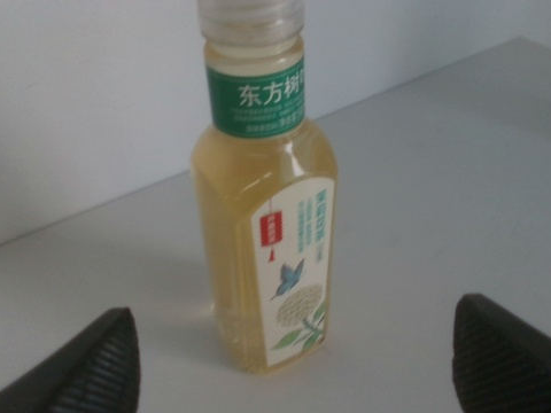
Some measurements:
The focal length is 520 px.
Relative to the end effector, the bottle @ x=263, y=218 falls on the left.
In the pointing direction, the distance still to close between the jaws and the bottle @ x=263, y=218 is 11.7 cm.
